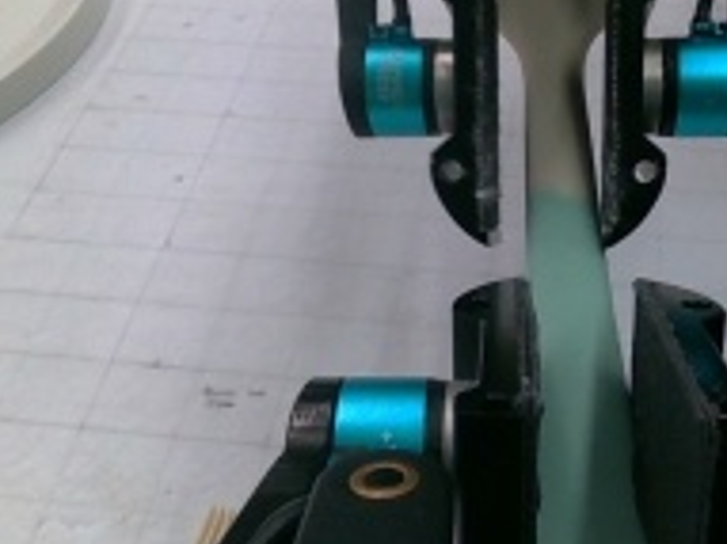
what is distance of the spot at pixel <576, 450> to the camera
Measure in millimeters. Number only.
86
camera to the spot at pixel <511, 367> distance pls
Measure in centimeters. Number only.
7.6
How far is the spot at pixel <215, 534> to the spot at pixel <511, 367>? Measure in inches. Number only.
5.4
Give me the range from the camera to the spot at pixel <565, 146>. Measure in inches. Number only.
4.9
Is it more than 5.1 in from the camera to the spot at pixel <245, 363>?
Yes.
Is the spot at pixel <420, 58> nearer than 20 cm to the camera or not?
Yes.
